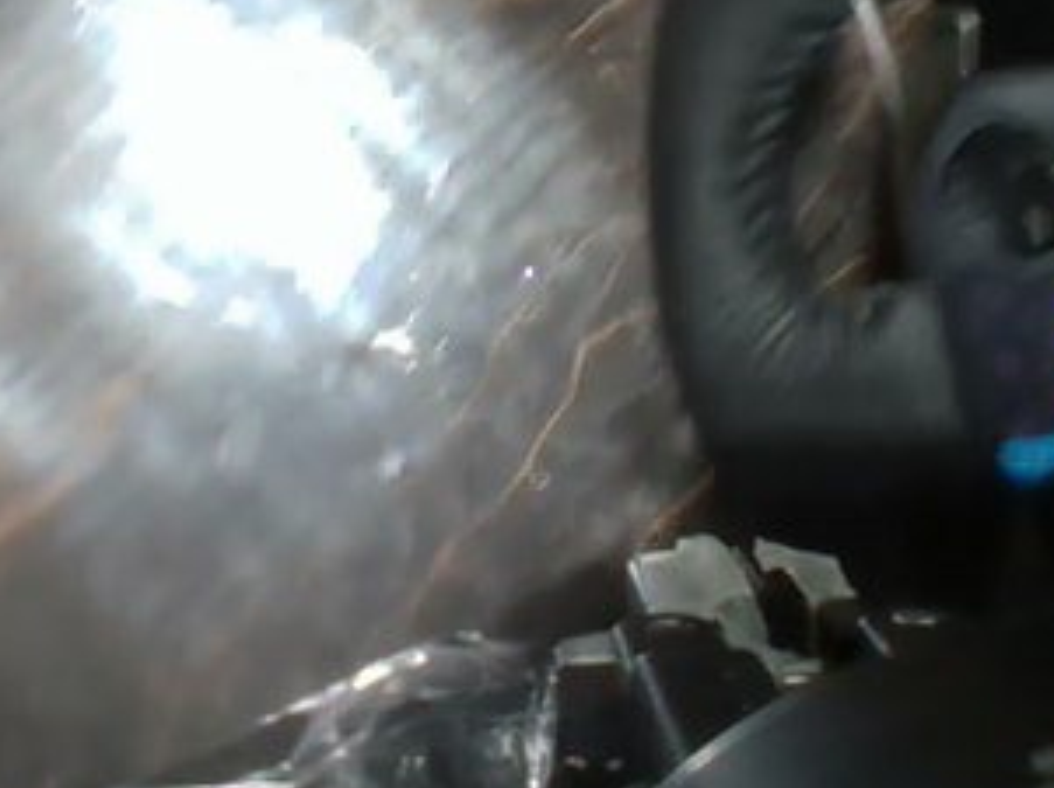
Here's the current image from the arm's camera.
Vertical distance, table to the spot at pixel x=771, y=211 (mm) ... 94
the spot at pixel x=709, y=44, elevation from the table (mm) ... 99
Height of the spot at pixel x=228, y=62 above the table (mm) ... 0
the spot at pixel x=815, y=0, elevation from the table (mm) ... 108
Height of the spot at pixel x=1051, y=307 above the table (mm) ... 123
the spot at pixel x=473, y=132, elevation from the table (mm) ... 0
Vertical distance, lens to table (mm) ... 424
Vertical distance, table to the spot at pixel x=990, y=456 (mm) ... 111
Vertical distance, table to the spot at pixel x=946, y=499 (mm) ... 96
